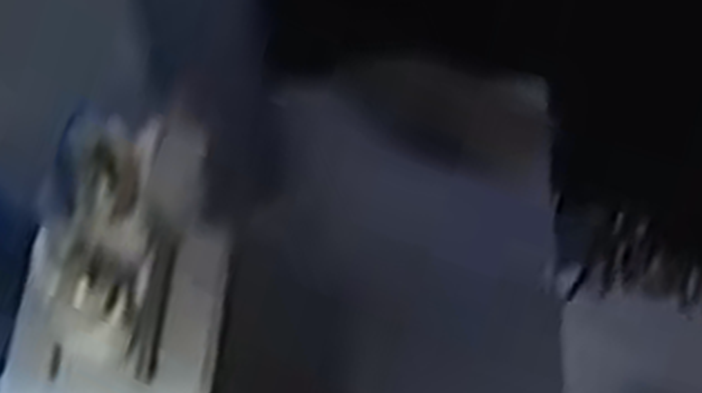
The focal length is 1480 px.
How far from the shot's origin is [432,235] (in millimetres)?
528

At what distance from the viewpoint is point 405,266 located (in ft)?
1.717

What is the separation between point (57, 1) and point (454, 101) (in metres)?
0.226

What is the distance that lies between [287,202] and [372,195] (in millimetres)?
31

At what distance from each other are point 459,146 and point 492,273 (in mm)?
52

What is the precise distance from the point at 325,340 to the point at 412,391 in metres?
0.035

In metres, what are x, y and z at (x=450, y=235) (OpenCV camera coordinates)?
(0.035, 0.014, 0.530)

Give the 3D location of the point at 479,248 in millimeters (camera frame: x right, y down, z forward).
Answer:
(46, 19, 527)

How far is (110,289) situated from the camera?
0.287 m

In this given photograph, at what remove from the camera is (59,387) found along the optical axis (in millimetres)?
292

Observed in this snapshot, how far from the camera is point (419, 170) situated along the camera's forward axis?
538mm

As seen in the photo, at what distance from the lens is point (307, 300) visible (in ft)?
1.687

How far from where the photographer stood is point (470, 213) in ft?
1.753

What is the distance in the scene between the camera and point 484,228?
1.741 feet

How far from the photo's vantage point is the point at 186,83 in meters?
0.520

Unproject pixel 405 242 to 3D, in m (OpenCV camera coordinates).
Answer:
(0.019, 0.016, 0.527)

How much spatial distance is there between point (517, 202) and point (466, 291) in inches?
1.61

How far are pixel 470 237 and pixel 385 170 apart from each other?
39 mm
